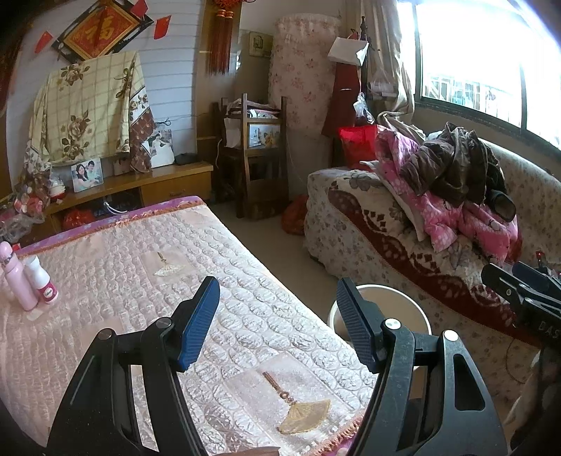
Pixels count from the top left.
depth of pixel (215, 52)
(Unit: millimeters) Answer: 1283 millimetres
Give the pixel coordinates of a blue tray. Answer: no blue tray visible
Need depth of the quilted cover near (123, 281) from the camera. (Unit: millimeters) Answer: 370 millimetres
